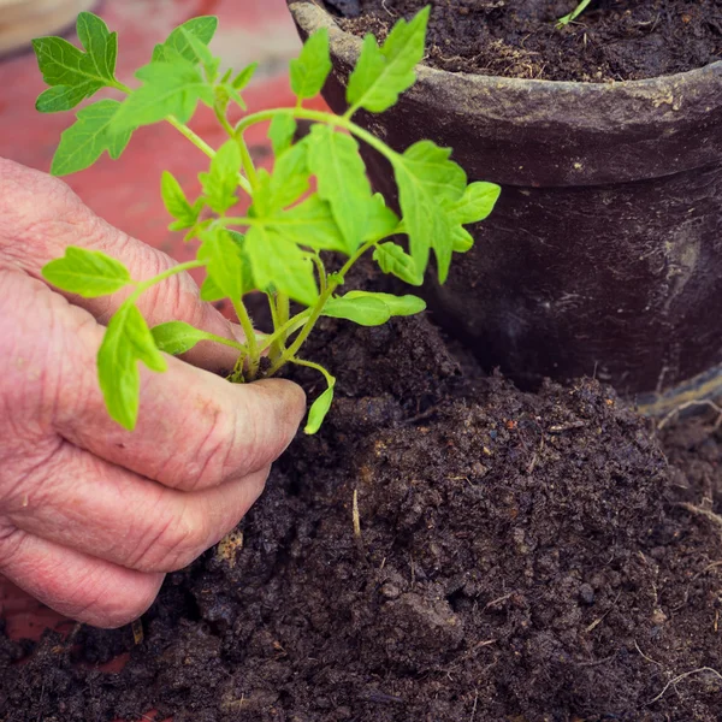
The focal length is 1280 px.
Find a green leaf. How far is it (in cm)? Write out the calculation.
Position in the image: (428, 201)
Opposite edges: (425, 141), (442, 282)
Size in pixels = √((442 - 425)² + (282 - 141)²) = 142 px
Actual size ≈ 3.6 cm
Distance = focal length · actual size / size in pixels = 1280 · 3.6 / 142 = 32.5 cm
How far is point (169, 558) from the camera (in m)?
0.387
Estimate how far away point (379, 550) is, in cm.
41.3
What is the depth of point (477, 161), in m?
0.403
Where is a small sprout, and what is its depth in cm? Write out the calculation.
Position in the image: (274, 195)
Opposite edges: (53, 161), (481, 219)
Size in pixels = √((481 - 53)² + (219 - 161)²) = 432 px
Actual size ≈ 11.0 cm
Distance = focal length · actual size / size in pixels = 1280 · 11.0 / 432 = 32.6 cm
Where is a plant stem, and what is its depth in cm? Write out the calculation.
Position in the image: (318, 119)
Opposite edges: (246, 116), (397, 153)
Size in pixels = √((397 - 246)² + (153 - 116)²) = 155 px
Actual size ≈ 3.8 cm
Distance = focal length · actual size / size in pixels = 1280 · 3.8 / 155 = 31.4 cm
